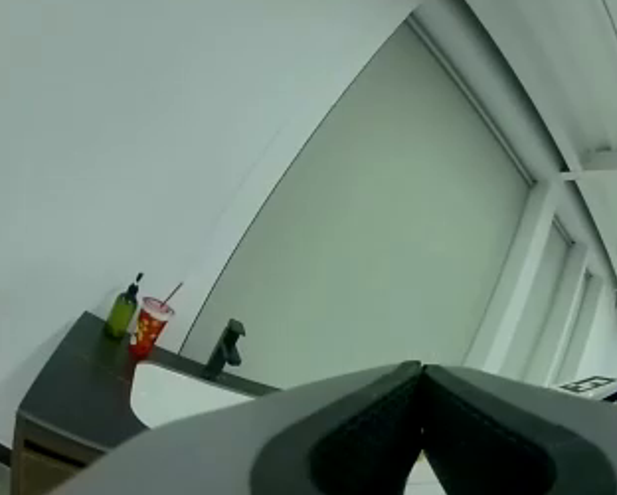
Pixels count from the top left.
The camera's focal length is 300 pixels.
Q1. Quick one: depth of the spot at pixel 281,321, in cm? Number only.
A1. 120.4

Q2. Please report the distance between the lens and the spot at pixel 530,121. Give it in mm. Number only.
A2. 1415

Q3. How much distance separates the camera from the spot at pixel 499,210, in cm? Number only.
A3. 165.0

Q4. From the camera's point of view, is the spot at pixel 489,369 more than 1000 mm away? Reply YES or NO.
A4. YES

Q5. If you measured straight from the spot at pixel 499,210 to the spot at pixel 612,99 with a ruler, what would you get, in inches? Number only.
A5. 40.6

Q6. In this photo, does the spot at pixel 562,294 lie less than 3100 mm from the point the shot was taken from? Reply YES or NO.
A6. YES

